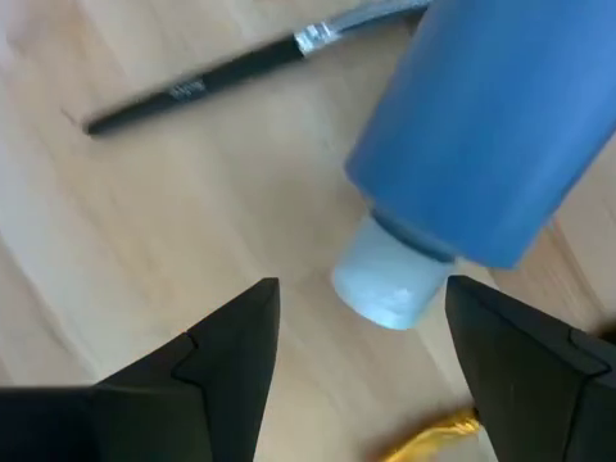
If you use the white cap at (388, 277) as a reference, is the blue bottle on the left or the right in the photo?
Right
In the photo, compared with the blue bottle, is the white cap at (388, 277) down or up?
Down
